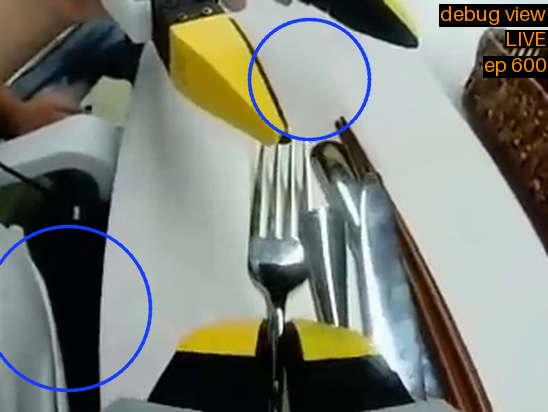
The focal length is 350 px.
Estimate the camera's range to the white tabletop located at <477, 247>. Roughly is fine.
145 mm
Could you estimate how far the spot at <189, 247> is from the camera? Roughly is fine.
143 mm
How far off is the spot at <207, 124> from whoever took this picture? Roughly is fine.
187 mm
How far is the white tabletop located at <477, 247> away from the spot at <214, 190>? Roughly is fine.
126 mm
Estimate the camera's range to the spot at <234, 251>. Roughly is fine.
144 mm
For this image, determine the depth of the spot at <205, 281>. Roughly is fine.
135 mm
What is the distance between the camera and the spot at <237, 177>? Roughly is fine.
166 mm
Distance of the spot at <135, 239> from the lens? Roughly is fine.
145 mm
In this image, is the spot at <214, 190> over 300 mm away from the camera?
no
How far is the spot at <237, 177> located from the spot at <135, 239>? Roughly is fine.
55 mm
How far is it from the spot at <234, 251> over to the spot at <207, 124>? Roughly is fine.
79 mm
